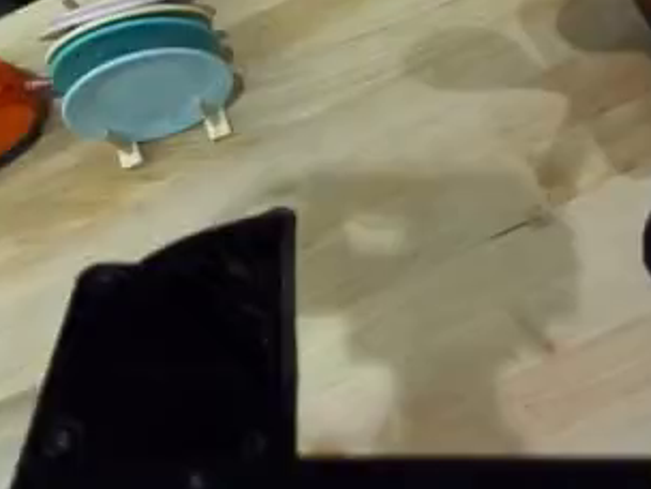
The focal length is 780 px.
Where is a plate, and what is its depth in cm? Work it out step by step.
Position in the image: (133, 101)
Edges: (63, 116), (231, 74)
Apparent size = sqrt((231 - 63)^2 + (116 - 74)^2) = 173 px
Real size ≈ 11.4 cm
Depth = focal length * real size / apparent size = 780 * 11.4 / 173 = 51.4 cm
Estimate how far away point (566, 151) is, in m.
0.561
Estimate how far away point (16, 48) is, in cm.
61.0
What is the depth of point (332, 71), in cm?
58.5
